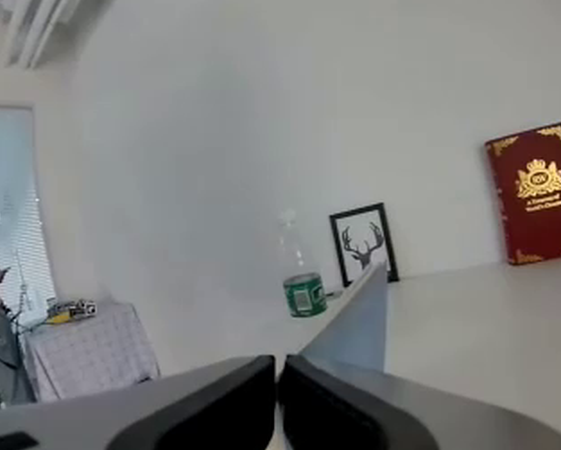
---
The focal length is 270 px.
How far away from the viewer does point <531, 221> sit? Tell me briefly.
Maybe 16.9 inches.

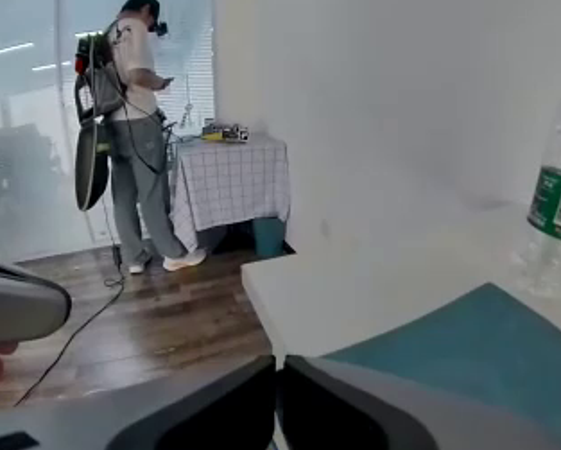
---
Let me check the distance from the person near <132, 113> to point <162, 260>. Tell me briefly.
My estimate is 35.3 inches.

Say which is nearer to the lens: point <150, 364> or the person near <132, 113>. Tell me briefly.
Point <150, 364> is closer.

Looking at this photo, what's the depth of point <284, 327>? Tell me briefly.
Estimated at 7.3 inches.

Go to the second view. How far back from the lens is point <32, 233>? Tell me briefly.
I'd estimate 64.7 inches.

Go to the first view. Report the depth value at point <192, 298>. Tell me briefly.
It's 43.5 inches away.

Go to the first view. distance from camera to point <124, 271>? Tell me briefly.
The depth is 56.8 inches.

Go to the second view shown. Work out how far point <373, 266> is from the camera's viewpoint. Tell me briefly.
10.4 inches, roughly.

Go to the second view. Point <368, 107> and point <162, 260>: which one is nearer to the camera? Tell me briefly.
Point <368, 107>.

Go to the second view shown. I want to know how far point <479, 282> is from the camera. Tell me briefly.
Somewhere near 9.0 inches.

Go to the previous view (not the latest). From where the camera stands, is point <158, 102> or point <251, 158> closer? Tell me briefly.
It looks like point <251, 158> is nearer.

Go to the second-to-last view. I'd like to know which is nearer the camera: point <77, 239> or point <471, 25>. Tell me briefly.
point <471, 25>

